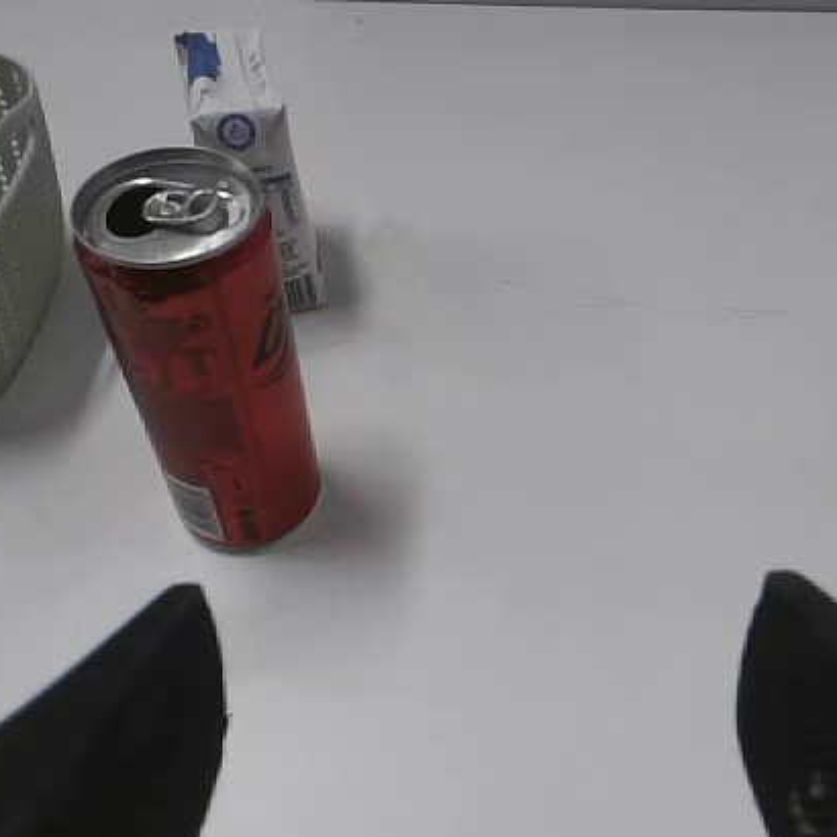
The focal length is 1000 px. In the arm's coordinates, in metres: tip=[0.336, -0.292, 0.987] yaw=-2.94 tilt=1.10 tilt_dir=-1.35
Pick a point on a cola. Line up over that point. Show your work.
Cola: pixel (203, 354)
Spot straight below the gripper: below the picture
Error right in the picture ≈ -0.083 m
Error up in the picture ≈ 0.148 m
Picture right, in the arm's axes = (cos(yaw), sin(yaw)) = (cos(-2.94), sin(-2.94)) = (-0.980, -0.200)
Picture up, in the arm's axes = (-sin(yaw), cos(yaw)) = (0.200, -0.980)
Move = error right × picture right + error up × picture up = -0.083 × (-0.980, -0.200) + 0.148 × (0.200, -0.980) = (0.111, -0.128) m
New position = tip + move = (0.336, -0.292) + (0.111, -0.128) = (0.447, -0.420) m
Length of the move = √(0.111² + (-0.128)²) = 0.169 m
Lined up already (within 0.02 m)? 0.169 ≥ 0.02, so no
